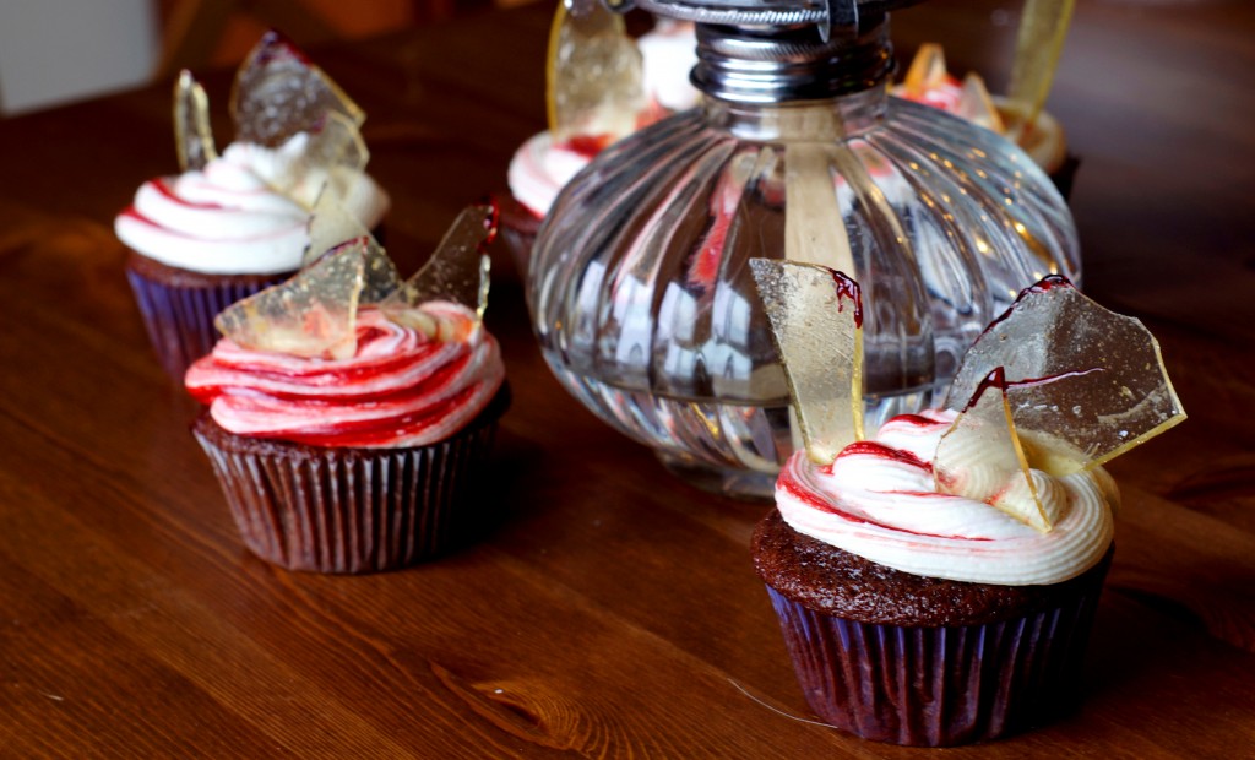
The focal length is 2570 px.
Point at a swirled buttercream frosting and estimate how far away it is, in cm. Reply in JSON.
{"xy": [941, 524], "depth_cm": 49.6}
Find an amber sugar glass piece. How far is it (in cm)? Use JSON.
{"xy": [1090, 368], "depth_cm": 50.0}
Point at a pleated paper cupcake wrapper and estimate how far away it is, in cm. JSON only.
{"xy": [940, 671], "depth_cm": 50.6}
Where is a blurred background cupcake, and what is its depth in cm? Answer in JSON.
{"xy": [357, 408], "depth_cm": 57.9}
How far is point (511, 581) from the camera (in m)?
0.58
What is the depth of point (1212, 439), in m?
0.63
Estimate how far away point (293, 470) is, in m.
0.58
